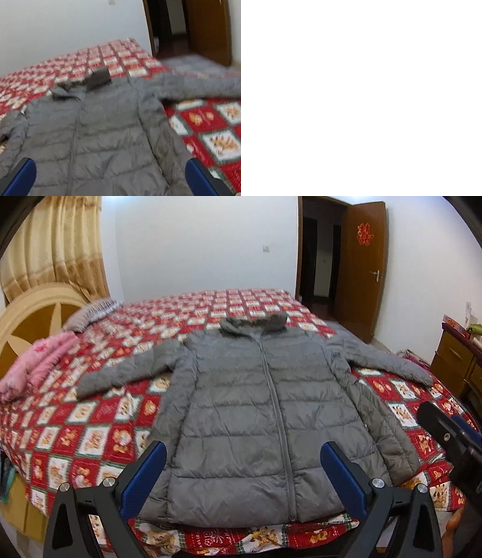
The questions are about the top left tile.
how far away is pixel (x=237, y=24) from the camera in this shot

1.786 meters

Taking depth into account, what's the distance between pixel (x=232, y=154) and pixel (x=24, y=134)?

0.521 meters

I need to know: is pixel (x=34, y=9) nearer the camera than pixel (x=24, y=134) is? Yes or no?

No

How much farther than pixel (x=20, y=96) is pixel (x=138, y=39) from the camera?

1.785 meters

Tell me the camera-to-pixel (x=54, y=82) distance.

0.876 meters

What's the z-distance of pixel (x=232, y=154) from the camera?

0.283 meters

